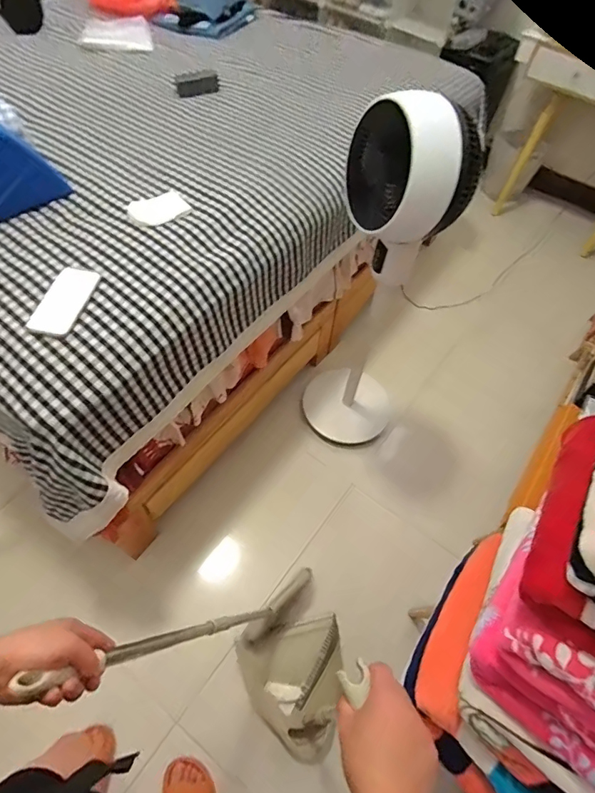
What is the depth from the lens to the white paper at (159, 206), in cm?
105.8
